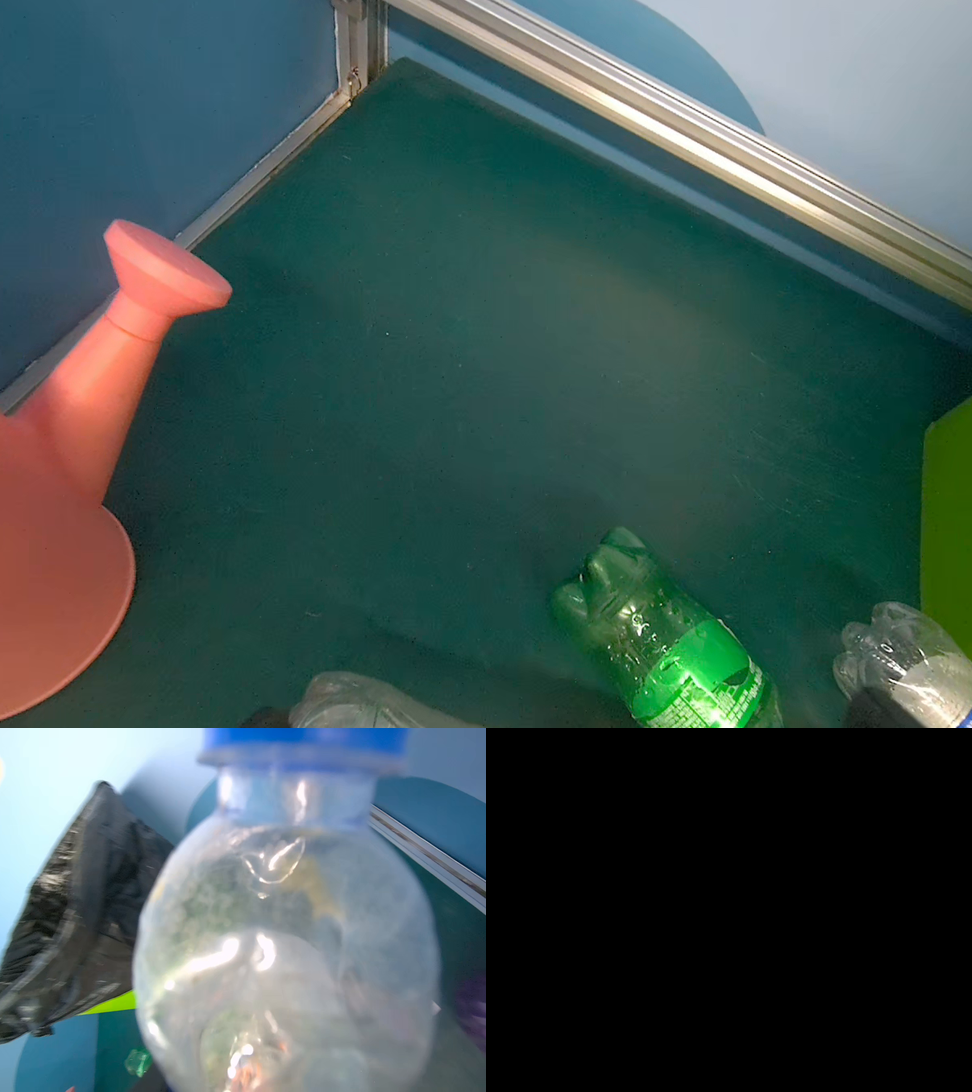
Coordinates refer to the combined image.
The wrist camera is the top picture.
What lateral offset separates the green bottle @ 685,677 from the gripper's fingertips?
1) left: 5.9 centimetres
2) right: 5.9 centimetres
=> 2) right: 5.9 centimetres
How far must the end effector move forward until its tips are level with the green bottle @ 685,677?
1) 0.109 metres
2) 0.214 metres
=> 1) 0.109 metres
